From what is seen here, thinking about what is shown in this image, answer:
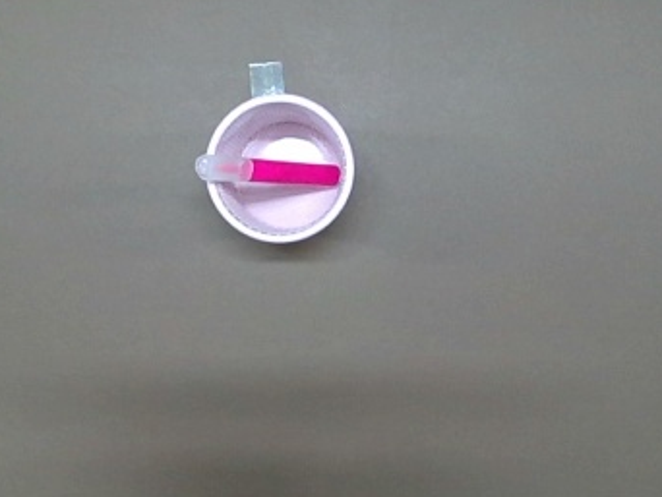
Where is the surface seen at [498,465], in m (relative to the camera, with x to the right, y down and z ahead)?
(0.125, 0.162, 0.564)

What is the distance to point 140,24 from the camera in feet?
1.767

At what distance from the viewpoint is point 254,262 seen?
55.2cm

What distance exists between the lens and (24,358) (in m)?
0.553

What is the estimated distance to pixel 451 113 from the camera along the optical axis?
54.7 cm

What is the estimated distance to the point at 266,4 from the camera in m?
0.539

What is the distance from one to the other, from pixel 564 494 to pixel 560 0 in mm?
361

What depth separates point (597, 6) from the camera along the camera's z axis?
0.544m

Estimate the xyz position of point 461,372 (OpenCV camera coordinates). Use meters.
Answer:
(0.096, 0.092, 0.559)

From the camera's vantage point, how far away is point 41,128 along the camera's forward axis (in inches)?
21.34

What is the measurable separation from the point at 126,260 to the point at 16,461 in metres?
0.179

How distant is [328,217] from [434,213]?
11.7 cm

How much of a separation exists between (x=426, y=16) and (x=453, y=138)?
0.089 m

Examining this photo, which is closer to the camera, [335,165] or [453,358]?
[335,165]

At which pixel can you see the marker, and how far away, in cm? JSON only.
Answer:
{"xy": [285, 173], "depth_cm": 48.9}

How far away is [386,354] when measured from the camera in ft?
1.829

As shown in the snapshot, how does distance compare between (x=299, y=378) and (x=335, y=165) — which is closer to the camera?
(x=335, y=165)
